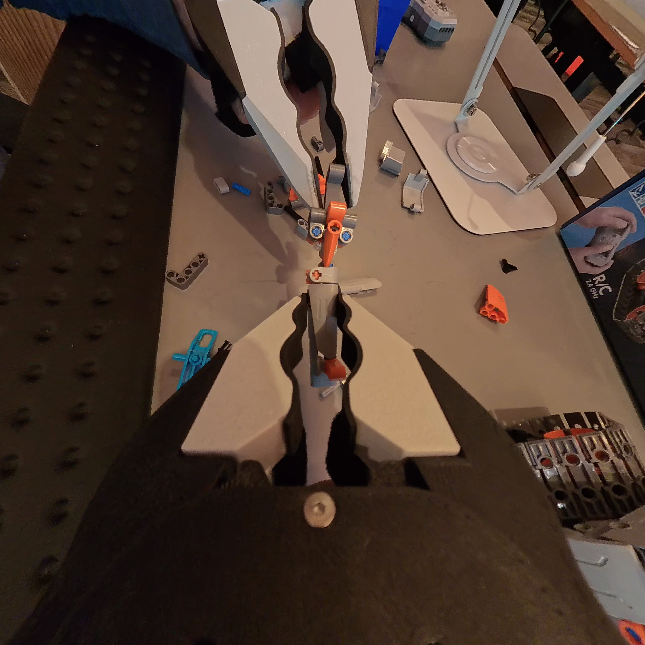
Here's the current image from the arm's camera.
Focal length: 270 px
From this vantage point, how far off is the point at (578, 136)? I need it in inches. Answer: The camera is 10.3 inches from the point at (578, 136).
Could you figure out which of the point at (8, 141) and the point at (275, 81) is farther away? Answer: The point at (8, 141) is further.
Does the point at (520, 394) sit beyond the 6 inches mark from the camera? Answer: yep
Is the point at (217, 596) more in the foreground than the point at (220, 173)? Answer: yep
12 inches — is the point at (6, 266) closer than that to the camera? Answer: yep
